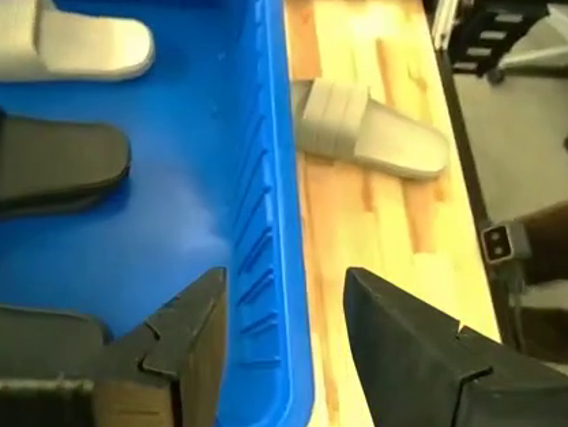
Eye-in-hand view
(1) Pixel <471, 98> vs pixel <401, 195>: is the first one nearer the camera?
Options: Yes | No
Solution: No
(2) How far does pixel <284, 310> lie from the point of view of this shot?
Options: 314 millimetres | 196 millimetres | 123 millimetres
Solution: 314 millimetres
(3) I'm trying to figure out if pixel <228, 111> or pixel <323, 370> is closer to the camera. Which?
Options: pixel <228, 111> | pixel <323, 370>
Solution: pixel <323, 370>
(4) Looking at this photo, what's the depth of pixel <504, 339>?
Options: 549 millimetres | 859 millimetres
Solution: 549 millimetres
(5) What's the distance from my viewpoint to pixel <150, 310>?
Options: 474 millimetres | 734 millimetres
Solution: 474 millimetres
